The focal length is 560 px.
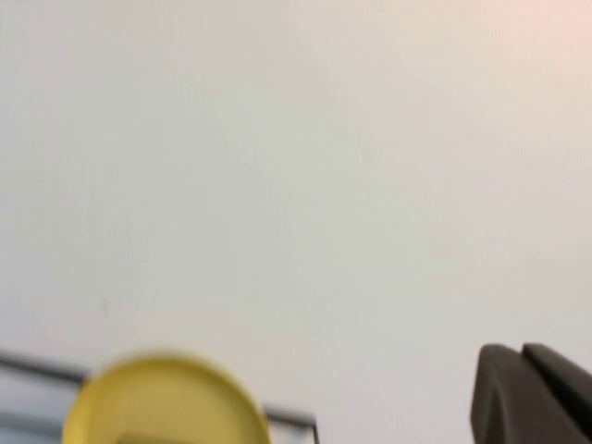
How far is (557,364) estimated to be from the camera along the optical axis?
10.2cm

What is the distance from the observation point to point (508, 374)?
0.098 m

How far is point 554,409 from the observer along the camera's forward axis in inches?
3.43

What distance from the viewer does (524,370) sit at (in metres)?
0.099

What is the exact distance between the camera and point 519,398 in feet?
0.296

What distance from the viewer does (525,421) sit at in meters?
0.084
